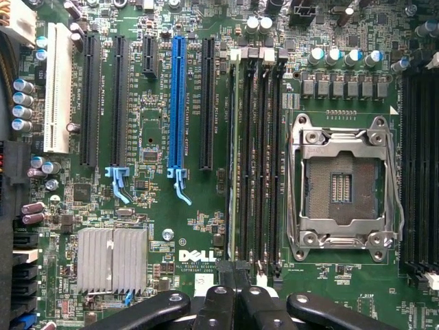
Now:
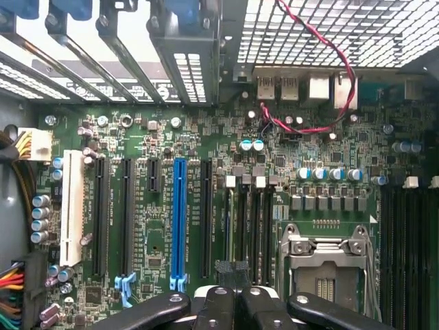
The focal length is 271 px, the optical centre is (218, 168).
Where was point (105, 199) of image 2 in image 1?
[96, 84]
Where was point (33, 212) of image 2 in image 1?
[14, 96]
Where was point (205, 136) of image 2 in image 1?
[207, 17]
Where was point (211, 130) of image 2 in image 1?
[214, 11]
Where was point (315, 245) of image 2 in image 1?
[330, 136]
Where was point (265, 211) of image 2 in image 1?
[274, 97]
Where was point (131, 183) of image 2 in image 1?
[124, 64]
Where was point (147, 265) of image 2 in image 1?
[141, 159]
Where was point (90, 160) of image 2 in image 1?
[79, 37]
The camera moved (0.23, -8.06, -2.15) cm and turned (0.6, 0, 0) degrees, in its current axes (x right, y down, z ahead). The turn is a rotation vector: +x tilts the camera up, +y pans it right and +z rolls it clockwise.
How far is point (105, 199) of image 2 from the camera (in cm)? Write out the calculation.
Same point in image 1: (96, 84)
Lens distortion: small
With the camera's turn undone = (96, 84) rotated by (-0.6, 0, 0) degrees = (96, 87)
Disparity in y = 87 - 199 = -112 px
Pixels from centre = 87 - 168 = -81 px
Depth = (focal length * move down - pixels from centre * move ahead) / disparity = (271 * (-8.06) - (-81) * (-2.15)) / (-112) = (-2184.26 - 174.15) / (-112) = -2358.41 / (-112) = 21.1 cm
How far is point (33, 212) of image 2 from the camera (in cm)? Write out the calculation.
Same point in image 1: (14, 96)
Lens distortion: small
With the camera's turn undone = (14, 96) rotated by (-0.6, 0, 0) degrees = (15, 99)
Disparity in y = 99 - 212 = -113 px
Pixels from centre = 99 - 168 = -69 px
Depth = (focal length * move down - pixels from centre * move ahead) / disparity = (271 * (-8.06) - (-69) * (-2.15)) / (-113) = (-2184.26 - 148.35) / (-113) = -2332.61 / (-113) = 20.6 cm
